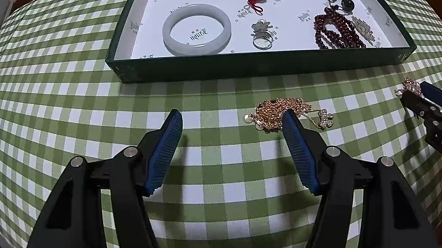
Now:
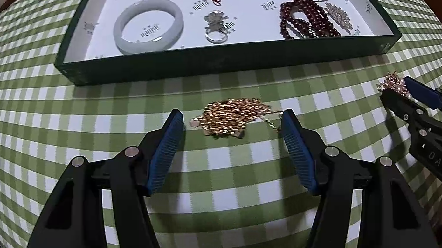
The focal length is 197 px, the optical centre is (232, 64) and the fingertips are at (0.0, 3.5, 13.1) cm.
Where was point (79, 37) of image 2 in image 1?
[126, 35]
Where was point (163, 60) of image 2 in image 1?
[216, 63]
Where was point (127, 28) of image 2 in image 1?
[174, 30]
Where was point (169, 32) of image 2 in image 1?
[220, 37]
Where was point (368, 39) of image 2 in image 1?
[389, 50]
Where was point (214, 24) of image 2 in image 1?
[260, 32]
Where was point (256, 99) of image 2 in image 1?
[300, 99]
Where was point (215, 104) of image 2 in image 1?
[267, 102]
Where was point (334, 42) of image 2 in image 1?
[363, 52]
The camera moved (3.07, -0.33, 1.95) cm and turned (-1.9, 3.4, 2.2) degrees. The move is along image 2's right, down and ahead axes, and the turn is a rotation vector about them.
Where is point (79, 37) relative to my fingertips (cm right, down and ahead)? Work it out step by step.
In image 1: (126, 35)
Lens distortion: too large to triangulate
Depth by eye ≈ 14.1 cm
Right of the camera ≈ -14.4 cm
Down from the camera ≈ -2.5 cm
From the fingertips = (right, down, depth) - fingertips = (-14.4, -2.5, 14.1) - (0.0, 3.5, 13.1) = (-14.4, -6.0, 1.0) cm
Is that point where the fingertips would close? no
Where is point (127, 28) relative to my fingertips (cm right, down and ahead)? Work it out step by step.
In image 1: (174, 30)
Lens distortion: too large to triangulate
Depth by eye ≈ 17.1 cm
Right of the camera ≈ -10.4 cm
Down from the camera ≈ -3.6 cm
From the fingertips = (right, down, depth) - fingertips = (-10.4, -3.6, 17.1) - (0.0, 3.5, 13.1) = (-10.4, -7.1, 4.0) cm
Is that point where the fingertips would close? no
